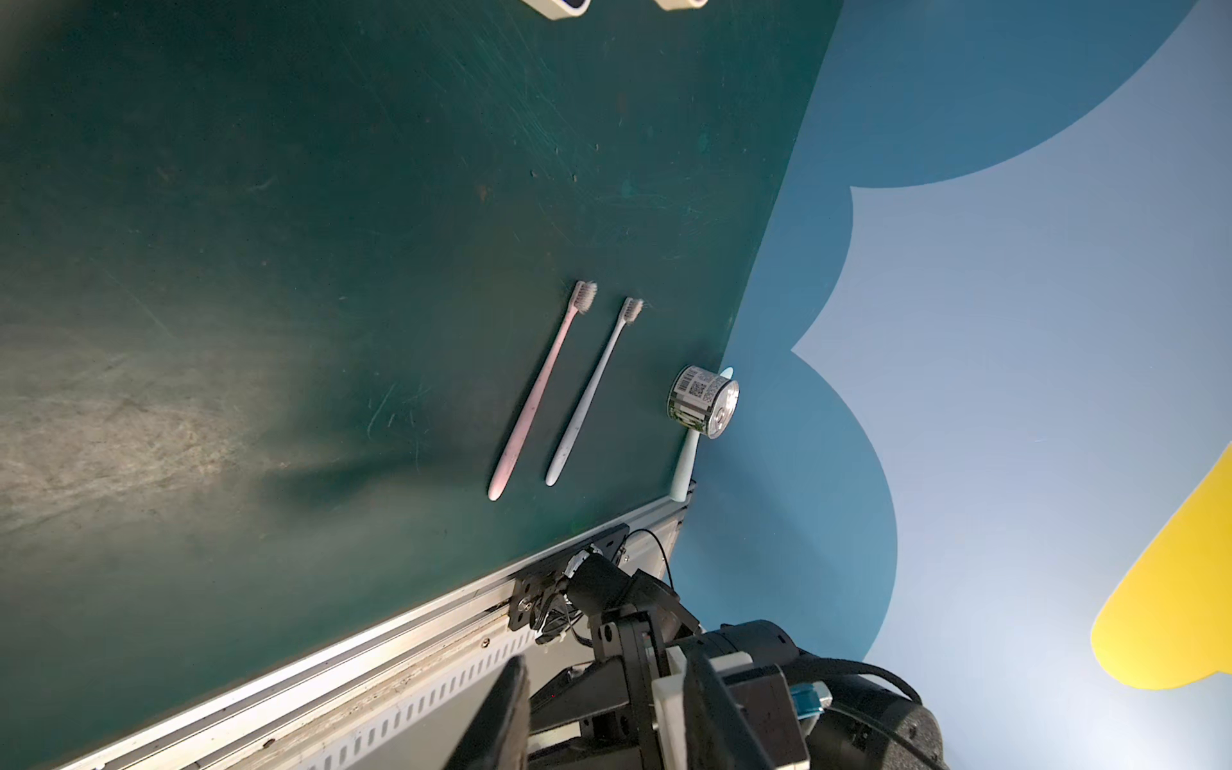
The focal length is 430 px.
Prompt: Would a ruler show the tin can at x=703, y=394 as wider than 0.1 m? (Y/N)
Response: N

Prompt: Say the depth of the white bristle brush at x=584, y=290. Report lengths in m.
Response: 0.345 m

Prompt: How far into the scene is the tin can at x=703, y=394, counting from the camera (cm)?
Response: 52.8 cm

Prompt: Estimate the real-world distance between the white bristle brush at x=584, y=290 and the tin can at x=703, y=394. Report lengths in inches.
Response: 9.4 in

